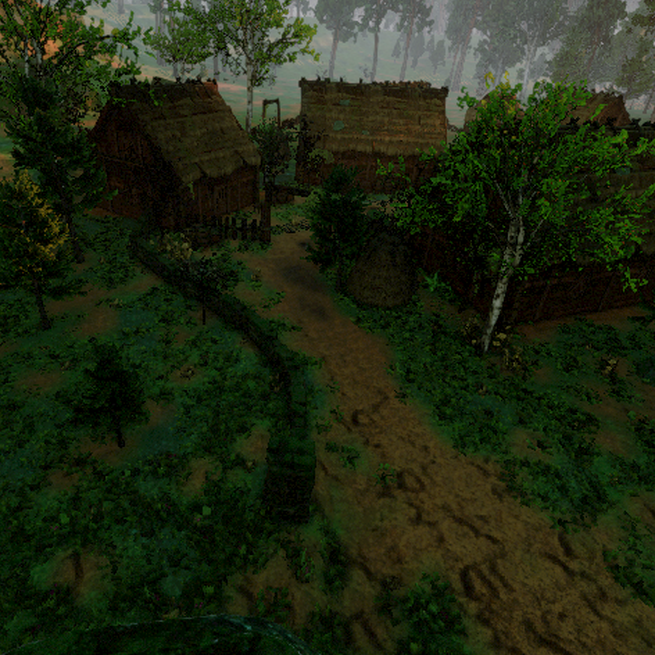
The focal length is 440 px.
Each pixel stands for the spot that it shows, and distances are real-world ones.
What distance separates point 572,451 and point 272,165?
27.4m

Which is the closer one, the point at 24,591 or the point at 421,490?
the point at 24,591

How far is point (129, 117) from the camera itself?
78.0 feet

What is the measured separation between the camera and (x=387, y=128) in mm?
36631

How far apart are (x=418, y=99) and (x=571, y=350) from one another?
2769 centimetres

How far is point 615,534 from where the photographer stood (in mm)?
12550

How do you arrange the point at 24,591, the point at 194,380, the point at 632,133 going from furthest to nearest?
1. the point at 632,133
2. the point at 194,380
3. the point at 24,591

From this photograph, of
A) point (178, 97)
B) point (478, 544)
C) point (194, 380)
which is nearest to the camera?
point (478, 544)

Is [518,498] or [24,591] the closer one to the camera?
[24,591]

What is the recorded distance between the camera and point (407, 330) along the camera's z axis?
20072mm

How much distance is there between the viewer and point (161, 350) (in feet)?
56.8

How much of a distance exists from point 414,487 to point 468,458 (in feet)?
7.26

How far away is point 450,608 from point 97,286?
18.8m

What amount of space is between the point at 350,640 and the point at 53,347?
14048 mm

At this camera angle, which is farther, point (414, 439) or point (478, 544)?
point (414, 439)

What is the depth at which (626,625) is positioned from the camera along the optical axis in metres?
10.7

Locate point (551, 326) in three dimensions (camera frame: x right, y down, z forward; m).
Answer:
(10.13, -0.13, 21.07)

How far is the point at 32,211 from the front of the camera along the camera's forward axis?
1485 cm

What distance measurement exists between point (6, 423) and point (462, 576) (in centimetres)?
1370

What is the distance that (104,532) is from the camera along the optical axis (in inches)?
433

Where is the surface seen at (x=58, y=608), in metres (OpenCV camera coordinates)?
(-5.67, 5.87, 9.37)

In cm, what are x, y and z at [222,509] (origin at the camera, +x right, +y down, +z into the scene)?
(-282, 479, 1195)

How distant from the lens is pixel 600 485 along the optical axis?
545 inches
